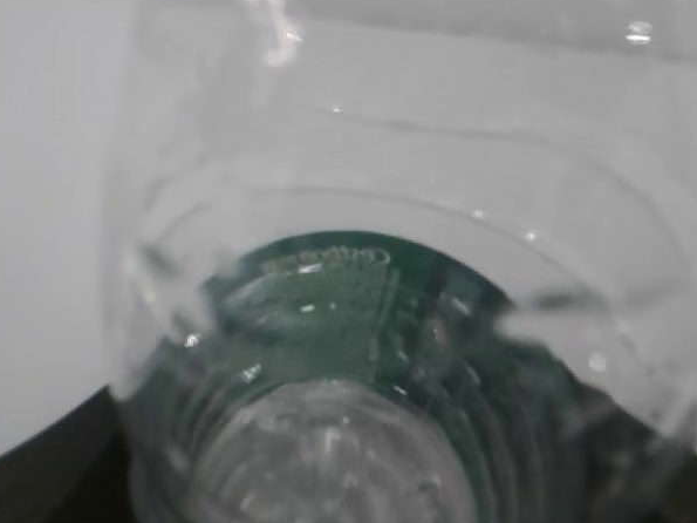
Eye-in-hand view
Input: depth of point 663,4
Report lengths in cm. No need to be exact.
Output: 35 cm
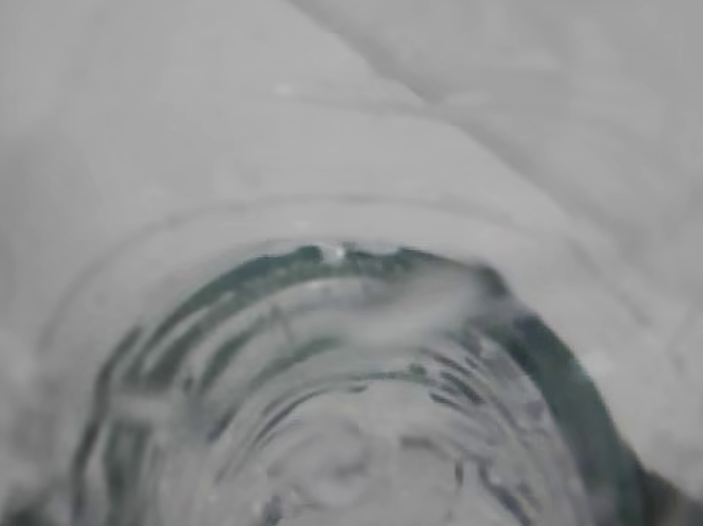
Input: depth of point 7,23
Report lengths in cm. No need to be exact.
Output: 32 cm
